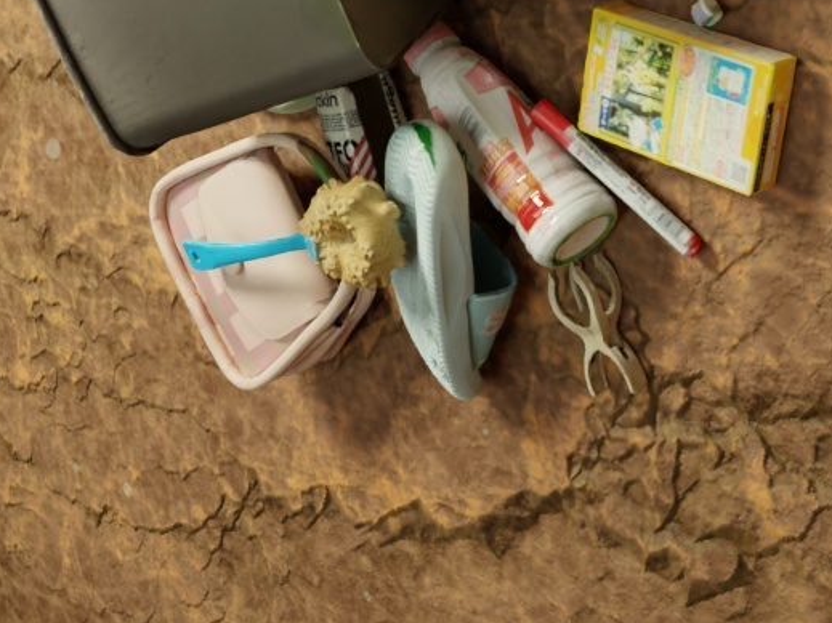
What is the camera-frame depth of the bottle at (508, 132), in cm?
102.5
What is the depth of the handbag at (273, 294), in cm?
116.9
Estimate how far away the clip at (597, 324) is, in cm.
103.0
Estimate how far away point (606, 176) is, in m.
0.968
